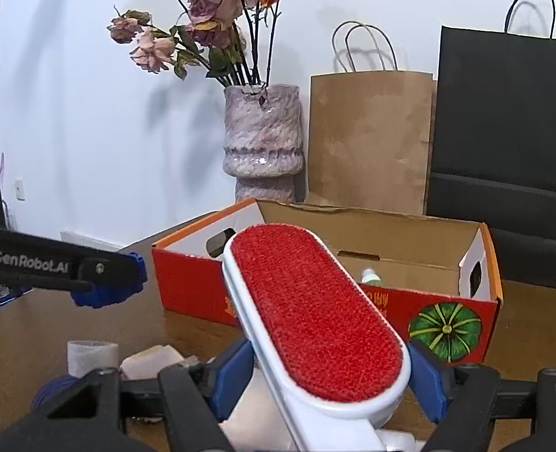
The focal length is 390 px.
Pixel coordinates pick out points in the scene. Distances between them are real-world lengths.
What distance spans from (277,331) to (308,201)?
0.523m

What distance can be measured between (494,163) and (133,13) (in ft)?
2.161

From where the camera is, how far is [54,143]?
3.733 feet

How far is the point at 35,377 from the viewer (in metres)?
0.281

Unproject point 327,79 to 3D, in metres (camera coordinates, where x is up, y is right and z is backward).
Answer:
(0.237, 0.074, -0.591)

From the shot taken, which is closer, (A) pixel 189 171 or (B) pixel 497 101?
(B) pixel 497 101

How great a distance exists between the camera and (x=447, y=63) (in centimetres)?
43.3

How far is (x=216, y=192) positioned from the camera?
2.684ft

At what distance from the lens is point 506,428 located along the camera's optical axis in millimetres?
206

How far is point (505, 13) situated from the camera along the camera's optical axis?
0.447 meters

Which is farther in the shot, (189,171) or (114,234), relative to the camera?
(114,234)

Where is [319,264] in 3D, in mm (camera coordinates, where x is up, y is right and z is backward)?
(-17, 18, -167)

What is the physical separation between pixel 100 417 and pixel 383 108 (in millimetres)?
545

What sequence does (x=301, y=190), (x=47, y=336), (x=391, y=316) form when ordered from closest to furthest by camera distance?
1. (x=391, y=316)
2. (x=47, y=336)
3. (x=301, y=190)

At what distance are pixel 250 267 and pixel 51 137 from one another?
128.3cm

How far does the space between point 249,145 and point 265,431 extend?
1.516 ft

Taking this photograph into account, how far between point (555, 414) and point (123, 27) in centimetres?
77.3

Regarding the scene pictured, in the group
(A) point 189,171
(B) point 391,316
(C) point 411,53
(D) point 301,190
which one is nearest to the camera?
(B) point 391,316

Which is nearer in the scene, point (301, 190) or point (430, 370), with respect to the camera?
point (430, 370)

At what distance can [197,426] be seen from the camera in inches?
2.61

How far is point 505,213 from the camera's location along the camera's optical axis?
1.418 ft

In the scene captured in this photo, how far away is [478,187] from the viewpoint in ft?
1.460

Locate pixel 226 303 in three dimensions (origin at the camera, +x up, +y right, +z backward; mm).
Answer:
(-72, -49, -359)
